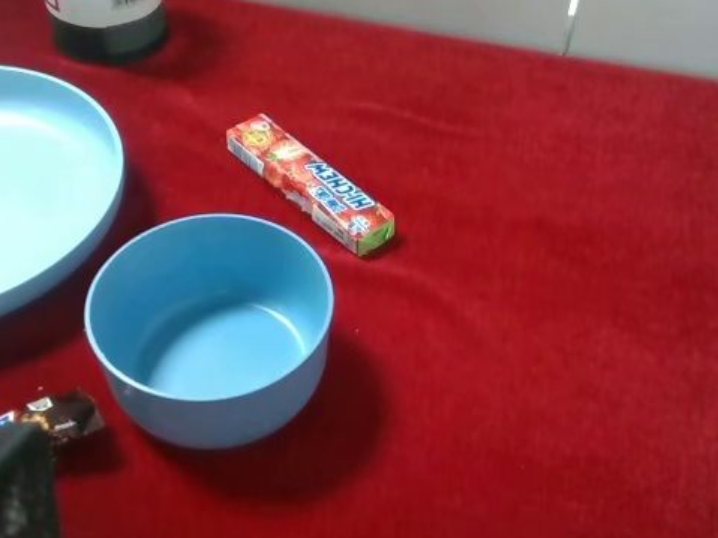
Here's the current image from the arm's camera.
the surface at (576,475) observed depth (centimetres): 40
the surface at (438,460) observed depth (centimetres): 40
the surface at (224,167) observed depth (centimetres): 54
